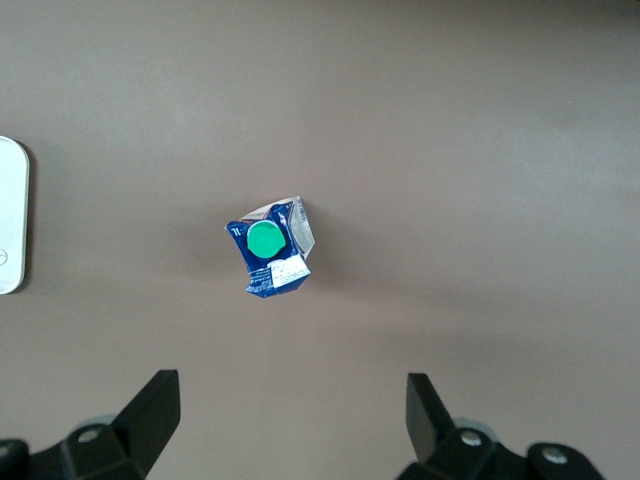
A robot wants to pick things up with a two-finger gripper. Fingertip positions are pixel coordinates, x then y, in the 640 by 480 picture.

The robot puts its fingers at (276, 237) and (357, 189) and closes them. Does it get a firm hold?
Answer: No

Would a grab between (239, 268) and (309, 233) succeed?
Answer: Yes

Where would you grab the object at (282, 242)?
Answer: [[239, 263], [309, 236]]

